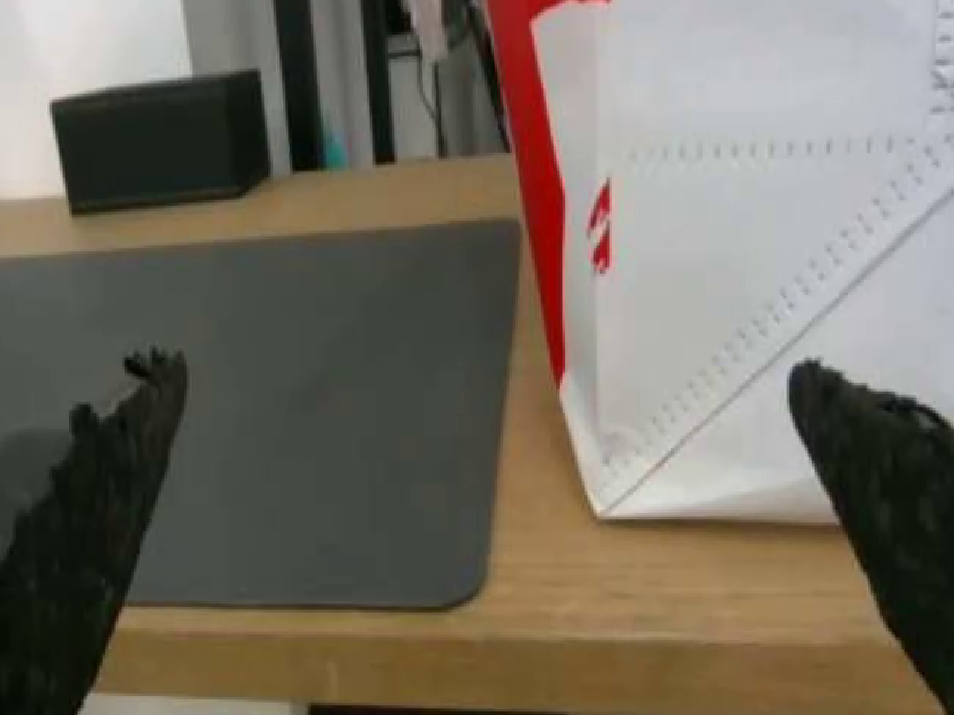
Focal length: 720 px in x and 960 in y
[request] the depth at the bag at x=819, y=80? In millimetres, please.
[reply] 202 mm
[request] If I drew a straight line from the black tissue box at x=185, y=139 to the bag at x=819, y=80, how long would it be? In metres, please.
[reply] 0.699 m
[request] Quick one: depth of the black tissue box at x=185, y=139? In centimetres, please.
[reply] 77.8 cm
